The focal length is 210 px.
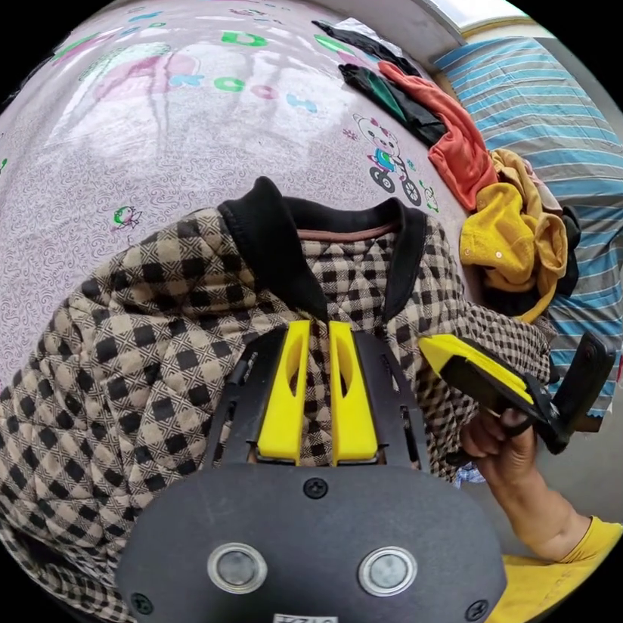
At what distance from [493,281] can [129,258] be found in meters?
0.547

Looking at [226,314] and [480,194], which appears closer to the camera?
[226,314]

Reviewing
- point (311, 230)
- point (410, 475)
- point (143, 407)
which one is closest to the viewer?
point (410, 475)

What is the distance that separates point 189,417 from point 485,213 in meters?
0.591

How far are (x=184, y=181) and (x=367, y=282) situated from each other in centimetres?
18.1

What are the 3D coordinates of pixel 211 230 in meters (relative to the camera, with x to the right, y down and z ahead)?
(-0.050, -0.041, 0.096)

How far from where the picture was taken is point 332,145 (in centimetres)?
20.8

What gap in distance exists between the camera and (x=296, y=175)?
182 mm

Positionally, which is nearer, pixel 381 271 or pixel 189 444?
pixel 189 444

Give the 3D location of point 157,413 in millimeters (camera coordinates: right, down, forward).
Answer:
(-82, 53, 87)

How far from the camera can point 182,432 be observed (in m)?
0.092

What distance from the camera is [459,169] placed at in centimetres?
35.7

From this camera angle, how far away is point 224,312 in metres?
0.120

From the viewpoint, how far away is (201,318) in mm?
115

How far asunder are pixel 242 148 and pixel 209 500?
0.767 feet

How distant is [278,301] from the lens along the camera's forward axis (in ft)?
0.448

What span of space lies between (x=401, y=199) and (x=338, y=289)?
194 millimetres

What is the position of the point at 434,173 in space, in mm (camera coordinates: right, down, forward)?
(249, -286, 341)

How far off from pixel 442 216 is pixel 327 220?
28.6 centimetres

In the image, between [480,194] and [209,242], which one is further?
[480,194]

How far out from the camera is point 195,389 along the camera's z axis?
0.101m

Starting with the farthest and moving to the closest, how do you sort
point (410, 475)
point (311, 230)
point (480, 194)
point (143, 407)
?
point (480, 194) > point (311, 230) > point (143, 407) > point (410, 475)

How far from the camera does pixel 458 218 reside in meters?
0.375
